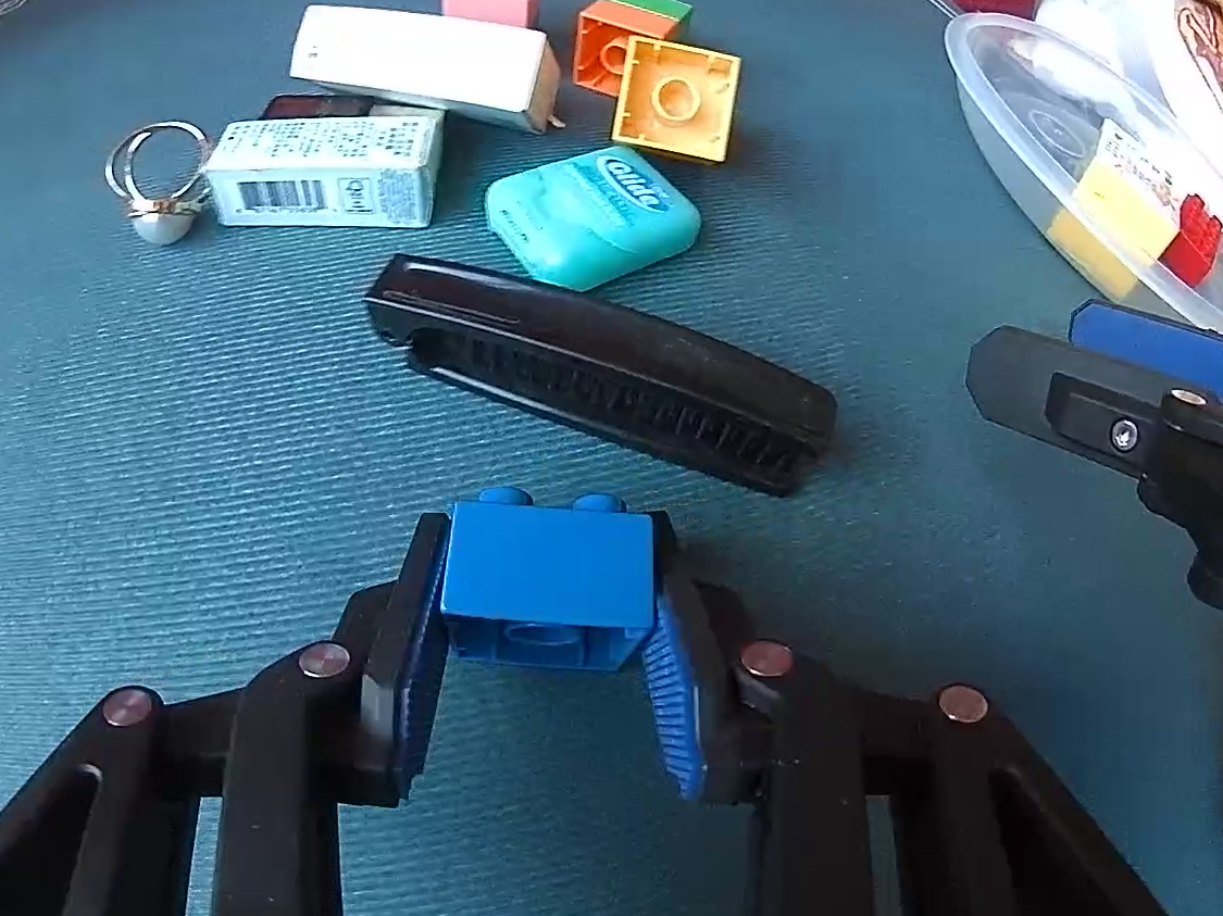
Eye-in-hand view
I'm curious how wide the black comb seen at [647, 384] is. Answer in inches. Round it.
1

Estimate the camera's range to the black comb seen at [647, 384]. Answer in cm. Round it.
13

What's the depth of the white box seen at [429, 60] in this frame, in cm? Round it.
18

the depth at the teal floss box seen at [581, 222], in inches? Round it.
7

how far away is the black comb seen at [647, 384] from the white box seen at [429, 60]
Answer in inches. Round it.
5

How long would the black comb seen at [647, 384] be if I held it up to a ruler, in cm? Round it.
10

